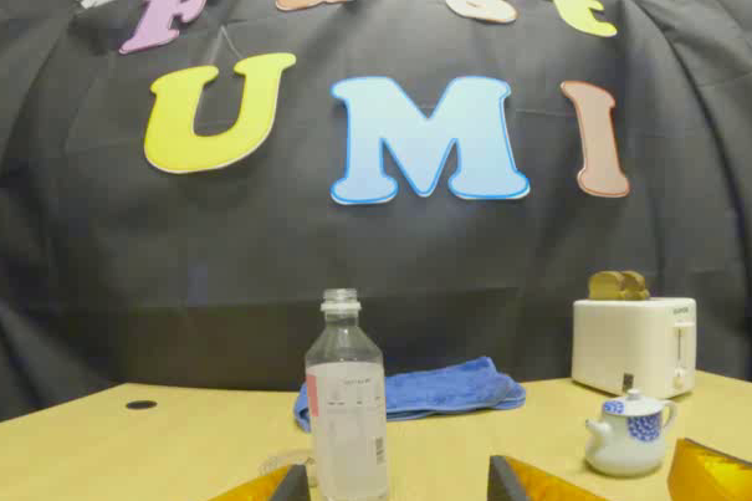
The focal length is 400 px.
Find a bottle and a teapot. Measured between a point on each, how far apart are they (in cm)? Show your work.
Bottle: pixel (344, 376), depth ≈ 30.4 cm
Teapot: pixel (627, 446), depth ≈ 30.8 cm
Difference in the image plane ≈ 28.2 cm
Depth difference = 30.8 - 30.4 = 0.4 cm
Straight-line distance = √(difference in the image plane² + depth difference²) = √(28.2² + 0.4²) = 28.2 cm
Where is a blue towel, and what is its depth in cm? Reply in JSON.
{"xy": [461, 388], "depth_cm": 59.9}
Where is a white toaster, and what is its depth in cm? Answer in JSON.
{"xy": [632, 332], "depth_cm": 51.2}
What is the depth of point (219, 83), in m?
0.725
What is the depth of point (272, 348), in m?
0.726
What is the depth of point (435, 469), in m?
0.384
